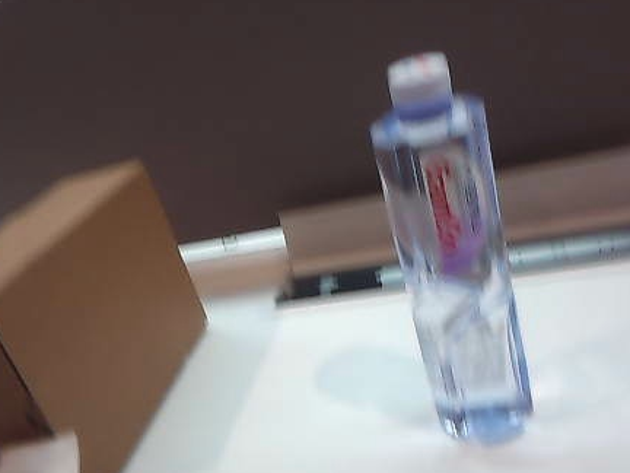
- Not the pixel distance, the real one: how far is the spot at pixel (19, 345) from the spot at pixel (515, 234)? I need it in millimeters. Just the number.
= 465
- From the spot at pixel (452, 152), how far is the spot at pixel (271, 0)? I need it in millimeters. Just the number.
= 356
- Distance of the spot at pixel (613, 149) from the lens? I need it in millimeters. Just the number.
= 643
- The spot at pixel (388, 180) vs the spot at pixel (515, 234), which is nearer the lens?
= spot at pixel (388, 180)
